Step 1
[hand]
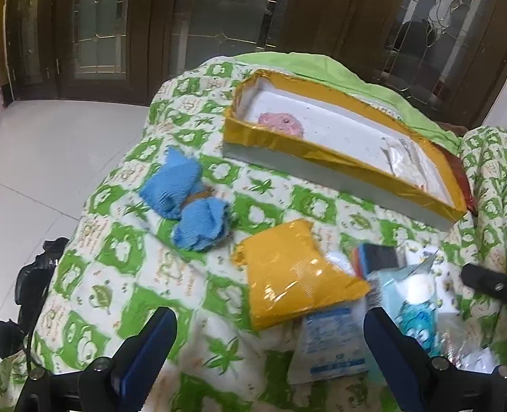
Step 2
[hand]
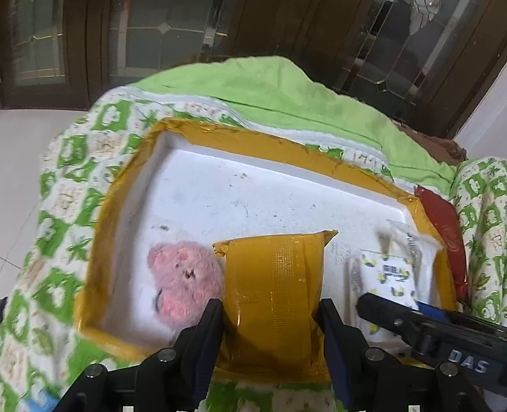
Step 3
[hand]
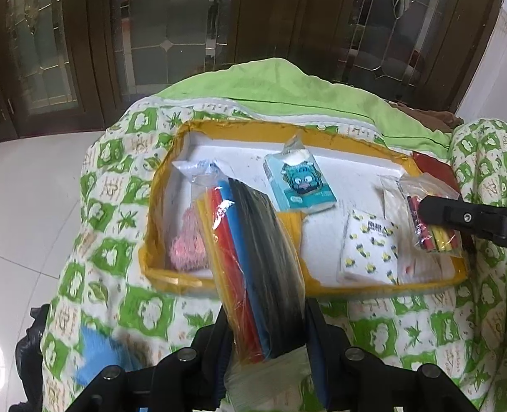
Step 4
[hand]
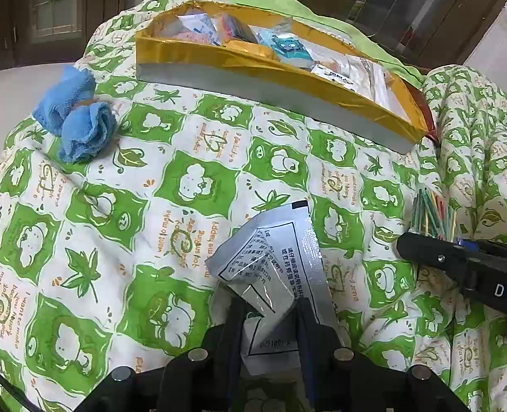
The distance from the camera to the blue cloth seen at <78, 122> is 12.2 centimeters.
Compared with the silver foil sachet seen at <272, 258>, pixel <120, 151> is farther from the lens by 3.3 centimeters.
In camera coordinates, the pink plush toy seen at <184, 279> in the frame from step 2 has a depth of 14.5 centimeters.
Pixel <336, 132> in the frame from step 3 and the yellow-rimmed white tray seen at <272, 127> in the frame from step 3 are 9.4 centimeters apart.
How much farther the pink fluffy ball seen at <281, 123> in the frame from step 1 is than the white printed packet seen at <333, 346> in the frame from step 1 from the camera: 13.2 centimeters.
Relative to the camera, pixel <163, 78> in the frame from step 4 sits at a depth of 19.6 centimeters.
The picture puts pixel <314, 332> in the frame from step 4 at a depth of 8.1 centimeters.
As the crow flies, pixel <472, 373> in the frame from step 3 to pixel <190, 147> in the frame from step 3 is 39.9 centimeters.
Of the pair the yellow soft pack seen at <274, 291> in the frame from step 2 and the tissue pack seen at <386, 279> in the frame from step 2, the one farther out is the tissue pack.
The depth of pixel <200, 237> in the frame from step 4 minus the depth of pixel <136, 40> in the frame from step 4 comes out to -2.8 centimeters.
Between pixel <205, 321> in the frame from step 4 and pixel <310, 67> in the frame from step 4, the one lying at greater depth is pixel <310, 67> in the frame from step 4.
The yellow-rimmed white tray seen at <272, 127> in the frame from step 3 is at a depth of 28.1 centimeters.
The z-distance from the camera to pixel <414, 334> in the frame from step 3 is 17.9 centimeters.
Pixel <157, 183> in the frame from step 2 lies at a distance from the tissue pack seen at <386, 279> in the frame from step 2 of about 20.5 centimeters.
